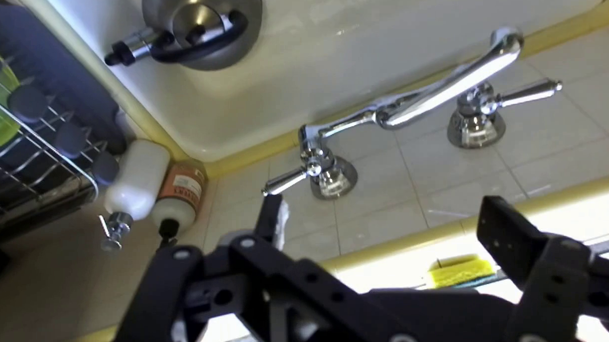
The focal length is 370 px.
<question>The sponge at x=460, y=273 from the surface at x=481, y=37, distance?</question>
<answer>36.5 centimetres.</answer>
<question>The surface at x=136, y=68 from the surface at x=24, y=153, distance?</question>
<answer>21.4 centimetres.</answer>
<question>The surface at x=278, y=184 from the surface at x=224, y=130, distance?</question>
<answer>28.5 centimetres.</answer>
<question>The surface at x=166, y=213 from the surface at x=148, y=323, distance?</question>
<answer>51.4 centimetres.</answer>
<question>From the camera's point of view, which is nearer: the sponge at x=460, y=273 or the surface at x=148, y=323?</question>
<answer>The surface at x=148, y=323.</answer>
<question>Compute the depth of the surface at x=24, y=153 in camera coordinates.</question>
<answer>56.5 centimetres.</answer>
